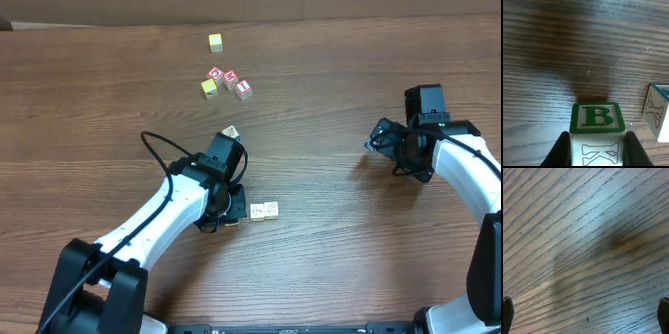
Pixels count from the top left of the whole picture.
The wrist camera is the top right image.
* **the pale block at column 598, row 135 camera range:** 84 mm
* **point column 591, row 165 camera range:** 91 mm
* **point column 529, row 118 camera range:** 126 mm
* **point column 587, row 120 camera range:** 94 mm
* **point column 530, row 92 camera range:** 117 mm
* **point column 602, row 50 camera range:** 108 mm
